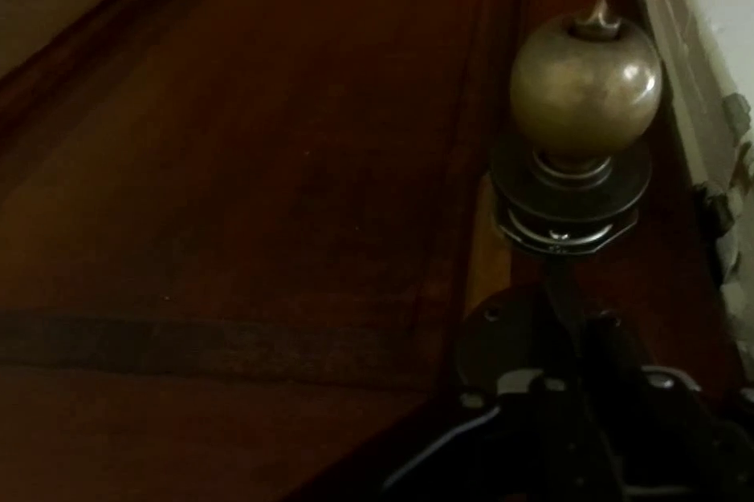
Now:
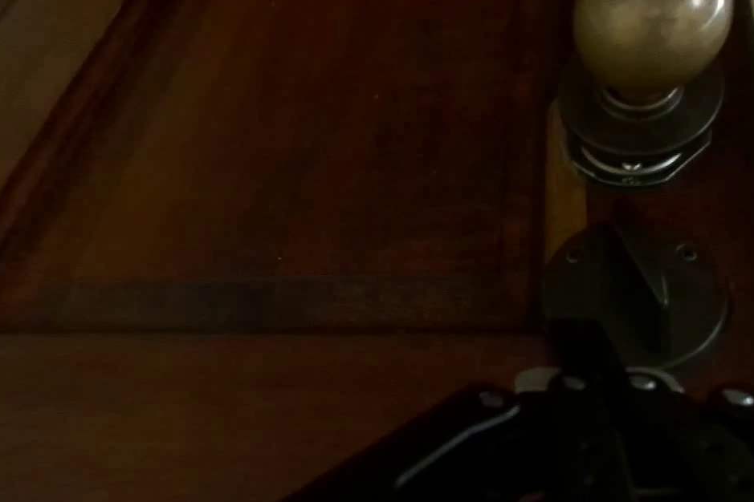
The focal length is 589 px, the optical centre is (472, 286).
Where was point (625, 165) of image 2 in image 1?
[553, 234]
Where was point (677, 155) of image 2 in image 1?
[604, 230]
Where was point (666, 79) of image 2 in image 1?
[598, 145]
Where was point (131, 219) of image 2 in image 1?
[2, 242]
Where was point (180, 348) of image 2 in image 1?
[18, 382]
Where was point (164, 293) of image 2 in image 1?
[18, 324]
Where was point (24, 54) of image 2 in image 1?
out of view
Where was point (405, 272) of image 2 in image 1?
[309, 324]
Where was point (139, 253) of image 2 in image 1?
[1, 278]
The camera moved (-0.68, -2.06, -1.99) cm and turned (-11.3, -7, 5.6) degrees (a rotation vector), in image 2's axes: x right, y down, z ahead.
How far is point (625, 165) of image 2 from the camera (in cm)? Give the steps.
Match in image 1: (553, 234)
Lens distortion: small
With the camera's turn undone = (553, 234) rotated by (11.3, 7, -5.6) degrees = (621, 98)
Shift in y = 98 - 165 = -67 px
Pixels from centre = 98 - 286 = -188 px
Depth = (focal length × move down - pixels from centre × move ahead) / shift = (589 × (-2.06) - (-188) × (-1.99)) / (-67) = (-1213.34 - 374.12) / (-67) = -1587.46 / (-67) = 23.7 cm
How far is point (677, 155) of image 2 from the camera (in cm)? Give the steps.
Match in image 1: (604, 230)
Lens distortion: small
With the camera's turn undone = (604, 230) rotated by (11.3, 7, -5.6) degrees = (677, 87)
Shift in y = 87 - 155 = -68 px
Pixels from centre = 87 - 286 = -199 px
Depth = (focal length × move down - pixels from centre × move ahead) / shift = (589 × (-2.06) - (-199) × (-1.99)) / (-68) = (-1213.34 - 396.01) / (-68) = -1609.35 / (-68) = 23.7 cm
